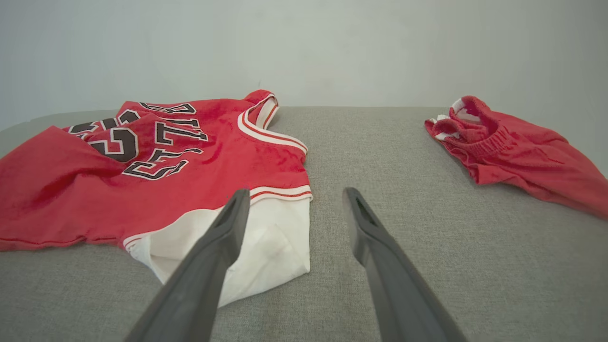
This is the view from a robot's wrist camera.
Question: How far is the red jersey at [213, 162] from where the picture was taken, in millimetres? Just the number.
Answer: 275

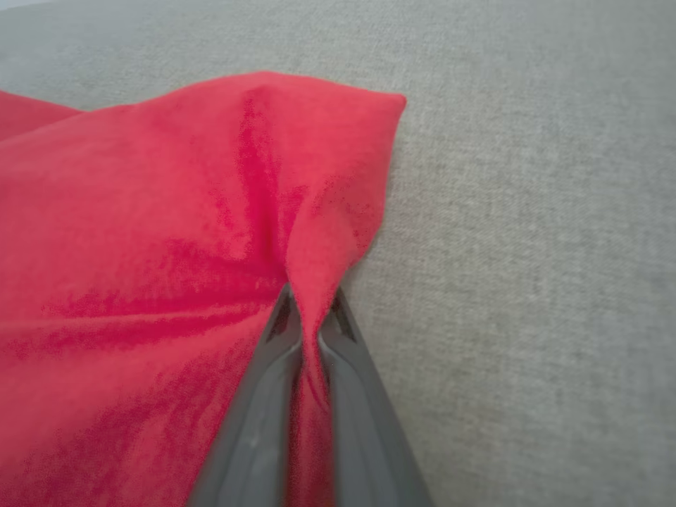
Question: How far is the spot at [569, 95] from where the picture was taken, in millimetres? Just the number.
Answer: 138

